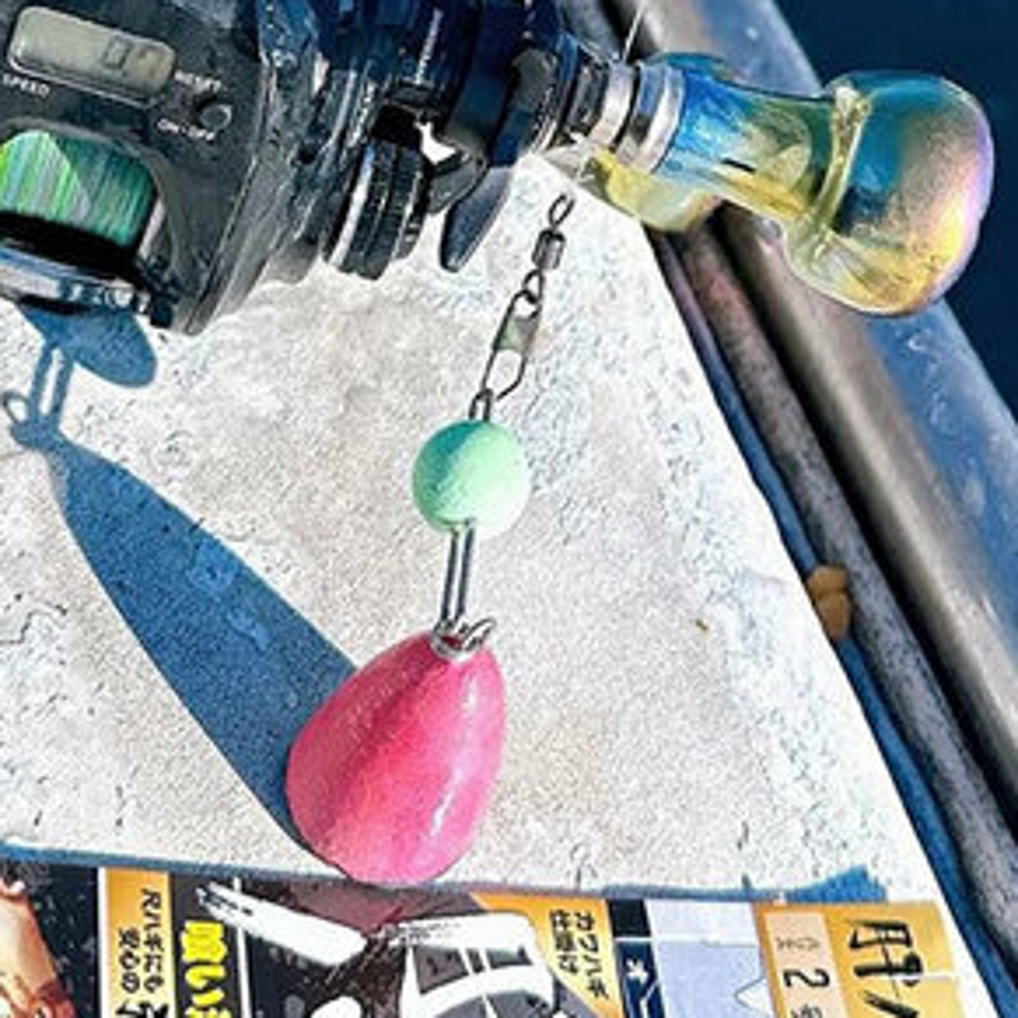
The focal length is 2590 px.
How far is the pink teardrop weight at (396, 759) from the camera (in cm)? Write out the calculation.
Edges: (418, 634), (416, 887)
Real size ≈ 3.7 cm
Size in pixels = sqrt((418 - 416)^2 + (887 - 634)^2) = 253 px
Distance from the camera = focal length * real size / size in pixels = 2590 * 3.7 / 253 = 37.9 cm
